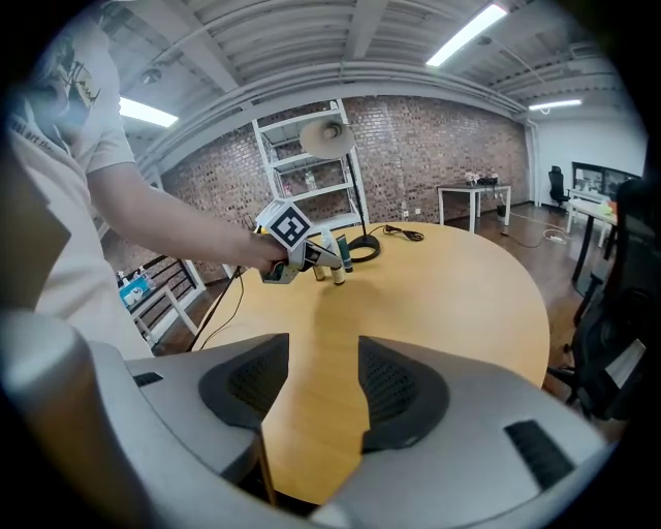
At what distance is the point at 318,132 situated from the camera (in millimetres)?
374

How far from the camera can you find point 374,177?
221.5 centimetres

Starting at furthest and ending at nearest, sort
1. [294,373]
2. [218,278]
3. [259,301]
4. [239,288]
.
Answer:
[218,278]
[239,288]
[259,301]
[294,373]

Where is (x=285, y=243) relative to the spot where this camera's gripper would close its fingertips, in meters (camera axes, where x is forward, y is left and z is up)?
(0.155, 0.066, 0.080)

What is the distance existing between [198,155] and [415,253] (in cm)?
328.2

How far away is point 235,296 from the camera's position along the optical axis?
0.505 meters

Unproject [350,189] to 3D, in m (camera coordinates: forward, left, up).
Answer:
(2.245, -0.349, 1.064)

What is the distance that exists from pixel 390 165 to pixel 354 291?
2543mm

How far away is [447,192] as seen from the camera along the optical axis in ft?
7.613

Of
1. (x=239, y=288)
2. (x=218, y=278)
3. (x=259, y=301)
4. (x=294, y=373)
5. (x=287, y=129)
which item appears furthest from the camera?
(x=218, y=278)

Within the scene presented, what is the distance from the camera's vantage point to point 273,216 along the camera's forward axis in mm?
246

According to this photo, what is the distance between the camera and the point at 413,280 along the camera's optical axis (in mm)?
350

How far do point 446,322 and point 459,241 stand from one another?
1.259 ft

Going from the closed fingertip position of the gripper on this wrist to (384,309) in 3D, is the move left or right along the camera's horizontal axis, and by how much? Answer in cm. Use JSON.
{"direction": "right", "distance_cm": 12.2}

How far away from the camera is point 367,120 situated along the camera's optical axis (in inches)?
73.58

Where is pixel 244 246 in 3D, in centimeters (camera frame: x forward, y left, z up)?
(24.3, 14.1, 2.2)

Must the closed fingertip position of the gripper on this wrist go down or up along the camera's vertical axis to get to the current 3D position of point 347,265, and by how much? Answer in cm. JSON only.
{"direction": "up", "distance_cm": 3.6}

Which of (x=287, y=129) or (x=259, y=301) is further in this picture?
(x=287, y=129)

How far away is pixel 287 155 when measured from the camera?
6.612 ft

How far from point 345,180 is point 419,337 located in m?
2.376

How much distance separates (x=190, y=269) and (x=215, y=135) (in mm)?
2406

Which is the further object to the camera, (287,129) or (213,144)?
(213,144)

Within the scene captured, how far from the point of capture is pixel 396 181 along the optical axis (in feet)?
7.370

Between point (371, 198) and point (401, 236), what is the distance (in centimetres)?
196.7

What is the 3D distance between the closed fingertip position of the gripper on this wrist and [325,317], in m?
0.225

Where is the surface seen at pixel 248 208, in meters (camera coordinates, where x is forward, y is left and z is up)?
(2.275, 1.272, 0.819)

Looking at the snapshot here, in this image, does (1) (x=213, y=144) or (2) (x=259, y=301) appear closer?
(2) (x=259, y=301)
